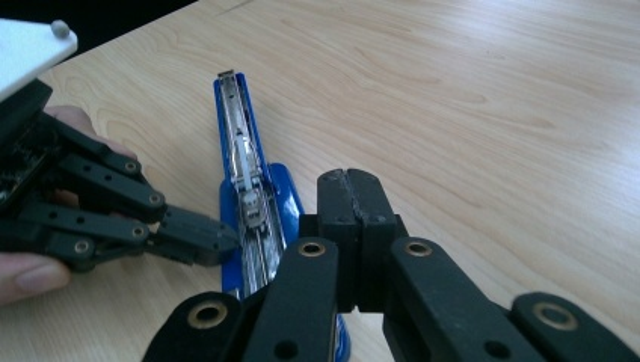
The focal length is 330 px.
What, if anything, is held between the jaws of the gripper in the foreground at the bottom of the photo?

Nothing; its jaws are closed.

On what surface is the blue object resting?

On a light wood-grain table.

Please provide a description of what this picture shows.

A blue stapler lies open on a light wood-grain table, with a black gripper in the foreground and a hand holding another black gripper device at the left.

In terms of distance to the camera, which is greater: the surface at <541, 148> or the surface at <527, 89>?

The surface at <527, 89>

